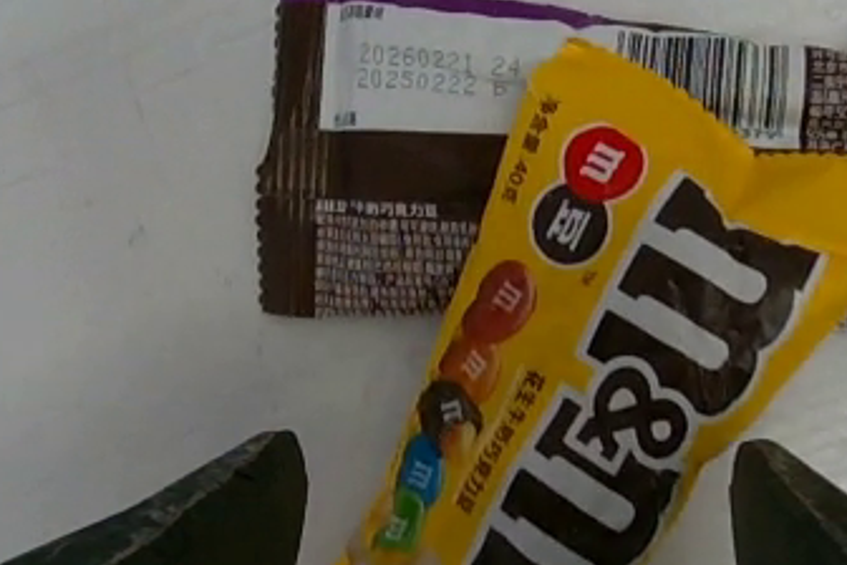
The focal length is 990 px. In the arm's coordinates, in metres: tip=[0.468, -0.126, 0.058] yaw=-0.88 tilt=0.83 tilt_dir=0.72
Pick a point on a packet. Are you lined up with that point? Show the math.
Packet: at (654, 276)
Going straight down, the gripper lands at: (515, 454)
Offset right in the image ≈ 0.022 m
Offset up in the image ≈ 0.028 m
Image right, in the arm's axes = (cos(yaw), sin(yaw)) = (cos(-0.88), sin(-0.88)) = (0.637, -0.771)
Image up, in the arm's axes = (-sin(yaw), cos(yaw)) = (0.771, 0.637)
Move = offset right × image right + offset up × image up = 0.022 × (0.637, -0.771) + 0.028 × (0.771, 0.637) = (0.036, 0.001) m
Target = tip + move = (0.468, -0.126) + (0.036, 0.001) = (0.504, -0.125) m
Distance to move = √(0.036² + 0.001²) = 0.036 m
Lined up (within 0.02 m)? 0.036 ≥ 0.02, so no
